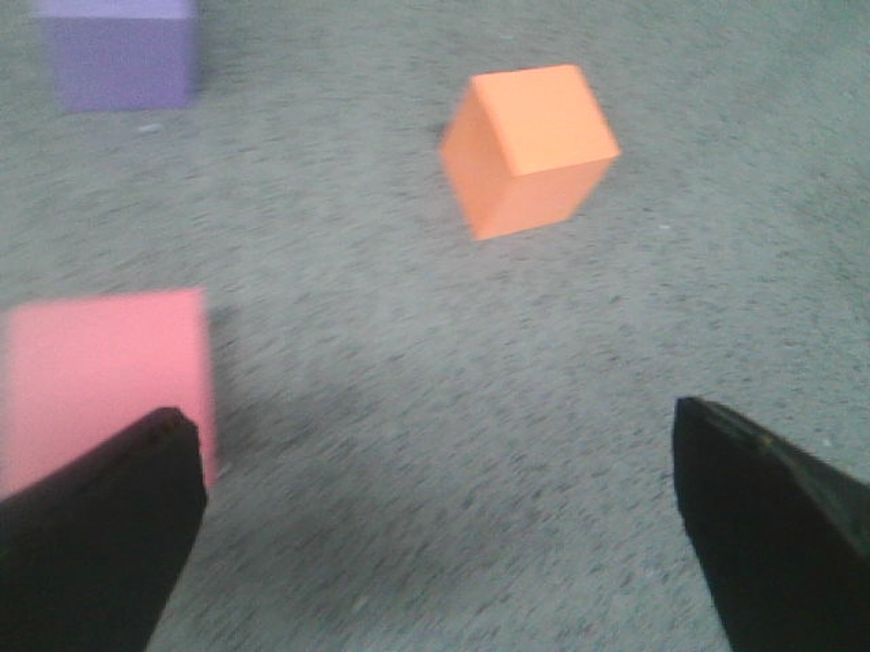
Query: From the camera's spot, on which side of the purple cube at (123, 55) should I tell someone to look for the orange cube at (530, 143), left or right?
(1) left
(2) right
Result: (2)
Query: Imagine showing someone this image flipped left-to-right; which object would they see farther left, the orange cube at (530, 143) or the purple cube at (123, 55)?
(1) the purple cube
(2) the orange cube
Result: (2)
